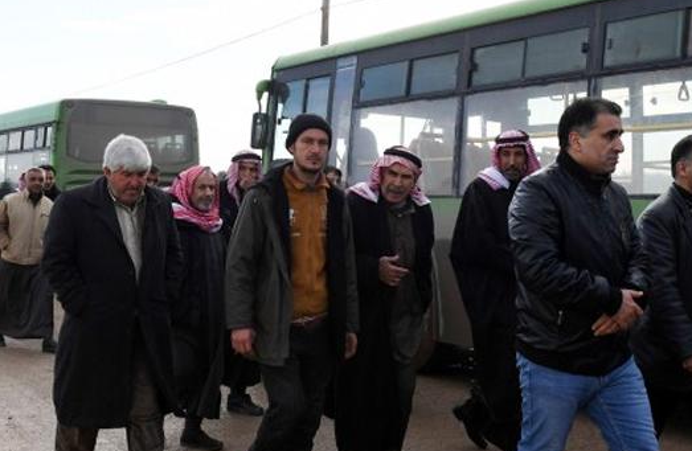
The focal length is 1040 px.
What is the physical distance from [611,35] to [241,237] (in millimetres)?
3691

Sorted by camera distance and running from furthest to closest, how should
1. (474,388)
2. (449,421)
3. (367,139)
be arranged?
(367,139) → (449,421) → (474,388)

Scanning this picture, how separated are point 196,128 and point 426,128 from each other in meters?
9.93

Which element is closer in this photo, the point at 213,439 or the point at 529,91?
the point at 213,439

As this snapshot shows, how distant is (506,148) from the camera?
18.8 feet

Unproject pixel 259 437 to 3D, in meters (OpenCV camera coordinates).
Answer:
(-0.40, 0.99, 4.84)

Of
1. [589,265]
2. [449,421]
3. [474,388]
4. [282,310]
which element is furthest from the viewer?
[449,421]

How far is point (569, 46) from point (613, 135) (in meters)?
3.95

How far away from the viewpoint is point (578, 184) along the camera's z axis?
3.87 meters

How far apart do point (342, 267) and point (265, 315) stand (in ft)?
1.46

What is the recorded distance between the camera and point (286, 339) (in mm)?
4714

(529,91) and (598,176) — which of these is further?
(529,91)

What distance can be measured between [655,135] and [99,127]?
481 inches

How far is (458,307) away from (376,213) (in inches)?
123

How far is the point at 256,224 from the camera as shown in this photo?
4783mm

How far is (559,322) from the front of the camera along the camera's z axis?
3.79m

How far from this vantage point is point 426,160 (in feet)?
29.1

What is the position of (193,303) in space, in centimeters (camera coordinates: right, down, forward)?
(-89, 46, 606)

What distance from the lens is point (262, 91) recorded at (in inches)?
440

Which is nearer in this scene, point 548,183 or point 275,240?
point 548,183

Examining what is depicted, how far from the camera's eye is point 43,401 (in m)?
7.57

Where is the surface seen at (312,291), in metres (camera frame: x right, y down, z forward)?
(-0.16, 0.31, 4.88)

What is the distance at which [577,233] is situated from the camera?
12.5ft
